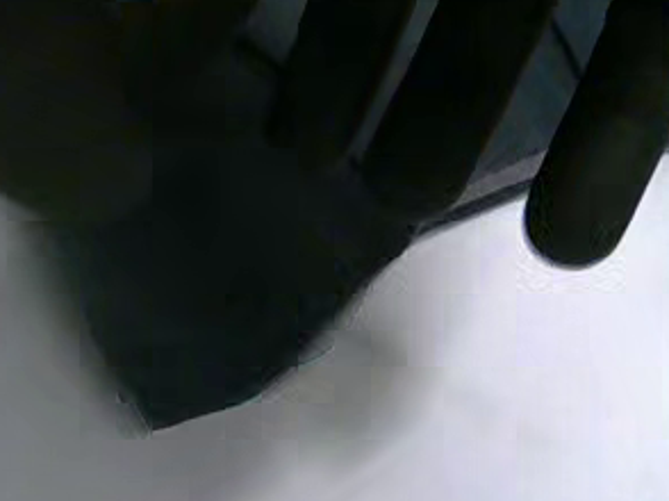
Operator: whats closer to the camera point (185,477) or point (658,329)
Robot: That's point (185,477).
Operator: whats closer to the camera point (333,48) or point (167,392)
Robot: That's point (333,48).
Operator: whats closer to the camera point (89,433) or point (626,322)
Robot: That's point (89,433).
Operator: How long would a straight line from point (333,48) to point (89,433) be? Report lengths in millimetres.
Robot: About 76 mm.
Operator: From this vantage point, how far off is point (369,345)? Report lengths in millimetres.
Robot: That's 201 mm.
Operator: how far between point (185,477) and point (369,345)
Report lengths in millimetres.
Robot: Close to 59 mm.
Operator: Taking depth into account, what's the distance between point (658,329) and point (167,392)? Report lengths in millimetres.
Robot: It comes to 173 mm.
